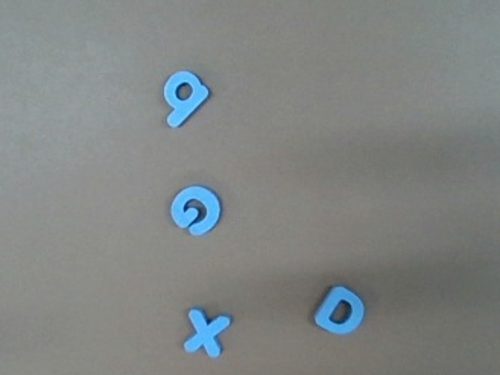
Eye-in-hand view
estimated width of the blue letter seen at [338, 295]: 2.9 cm
